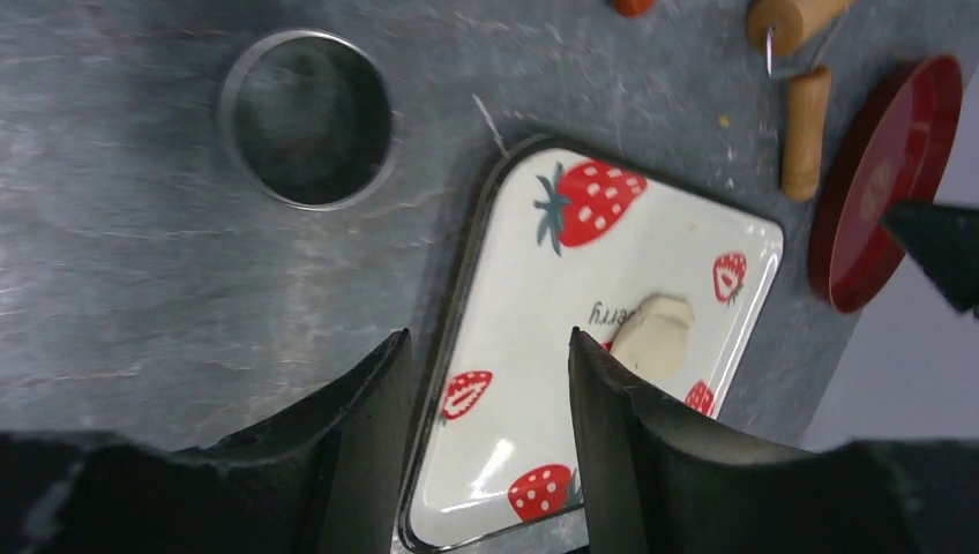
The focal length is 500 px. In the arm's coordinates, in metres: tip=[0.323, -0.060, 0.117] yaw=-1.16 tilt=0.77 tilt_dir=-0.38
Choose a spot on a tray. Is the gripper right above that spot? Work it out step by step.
Tray: pixel (592, 239)
Going straight down, the gripper lands at: (358, 250)
Offset right in the picture ≈ 0.153 m
Offset up in the picture ≈ -0.021 m, ignoring height (the point only appears above the landing spot because of the viewpoint)
Picture right, in the arm's axes = (cos(yaw), sin(yaw)) = (cos(-1.16), sin(-1.16)) = (0.399, -0.917)
Picture up, in the arm's axes = (-sin(yaw), cos(yaw)) = (0.917, 0.399)
Move = offset right × picture right + offset up × picture up = 0.153 × (0.399, -0.917) + (-0.021) × (0.917, 0.399) = (0.042, -0.149) m
New position = tip + move = (0.323, -0.060) + (0.042, -0.149) = (0.365, -0.209) m
Distance to move = √(0.042² + (-0.149)²) = 0.155 m
Lined up (within 0.02 m)? 0.155 ≥ 0.02, so no
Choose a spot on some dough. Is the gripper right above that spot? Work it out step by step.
Dough: pixel (650, 339)
Going straight down, the gripper lands at: (358, 250)
Offset right in the picture ≈ 0.225 m
Offset up in the picture ≈ -0.115 m
Picture right, in the arm's axes = (cos(yaw), sin(yaw)) = (cos(-1.16), sin(-1.16)) = (0.399, -0.917)
Picture up, in the arm's axes = (-sin(yaw), cos(yaw)) = (0.917, 0.399)
Move = offset right × picture right + offset up × picture up = 0.225 × (0.399, -0.917) + (-0.115) × (0.917, 0.399) = (-0.016, -0.252) m
New position = tip + move = (0.323, -0.060) + (-0.016, -0.252) = (0.307, -0.312) m
Distance to move = √((-0.016)² + (-0.252)²) = 0.253 m
Lined up (within 0.02 m)? 0.253 ≥ 0.02, so no
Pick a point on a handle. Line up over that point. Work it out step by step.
Handle: pixel (811, 85)
Going straight down, the gripper lands at: (358, 250)
Offset right in the picture ≈ 0.349 m
Offset up in the picture ≈ 0.073 m
Picture right, in the arm's axes = (cos(yaw), sin(yaw)) = (cos(-1.16), sin(-1.16)) = (0.399, -0.917)
Picture up, in the arm's axes = (-sin(yaw), cos(yaw)) = (0.917, 0.399)
Move = offset right × picture right + offset up × picture up = 0.349 × (0.399, -0.917) + 0.073 × (0.917, 0.399) = (0.206, -0.291) m
New position = tip + move = (0.323, -0.060) + (0.206, -0.291) = (0.529, -0.351) m
Distance to move = √(0.206² + (-0.291)²) = 0.357 m
Lined up before moving (within 0.02 m)? 0.357 ≥ 0.02, so no
